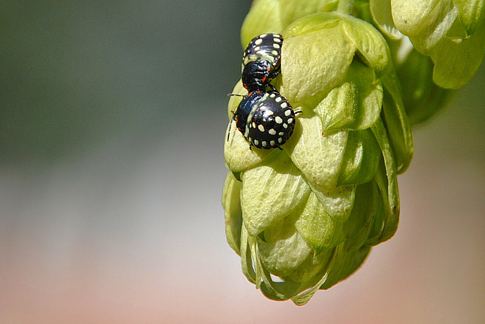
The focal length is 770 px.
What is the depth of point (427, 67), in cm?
9.6
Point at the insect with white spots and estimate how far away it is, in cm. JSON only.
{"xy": [264, 119], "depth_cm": 9.3}
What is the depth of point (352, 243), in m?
0.087
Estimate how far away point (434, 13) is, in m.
0.080
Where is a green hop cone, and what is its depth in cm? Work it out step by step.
Position in the image: (319, 160)
Opposite edges: (287, 298), (353, 17)
Size in pixels = √((353 − 287)² + (298 − 17)²) = 289 px
Physical size ≈ 3.2 cm
Distance = focal length × physical size / size in pixels = 770 × 3.2 / 289 = 8.5 cm
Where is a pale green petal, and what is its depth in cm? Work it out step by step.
Position in the image: (387, 182)
Opposite edges: (379, 119), (391, 236)
Size in pixels = √((391 − 379)² + (236 − 119)²) = 118 px
Physical size ≈ 1.3 cm
Distance = focal length × physical size / size in pixels = 770 × 1.3 / 118 = 8.5 cm
